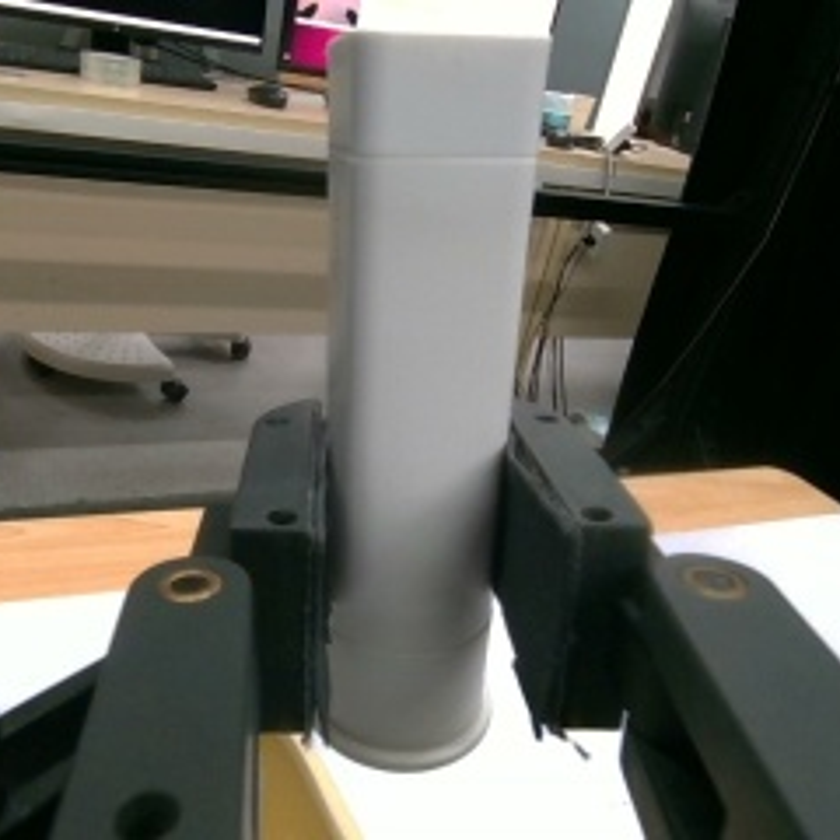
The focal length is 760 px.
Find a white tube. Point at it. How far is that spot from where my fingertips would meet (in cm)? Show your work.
Where the fingertips would meet: pixel (391, 470), depth ≈ 11.4 cm
White tube: pixel (435, 96), depth ≈ 7.7 cm
Ahead = object depth − fingertip depth = 7.7 − 11.4 = -3.7 cm
Right of the fingertips ≈ 0.1 cm
Down from the fingertips ≈ -4.0 cm
Straight-line distance = √(ahead² + right² + down²) = √((-3.7)² + 0.1² + (-4.0)²) = 5.4 cm
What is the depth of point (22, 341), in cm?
185.5
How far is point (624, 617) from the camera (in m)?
0.07
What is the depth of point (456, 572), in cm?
9.3
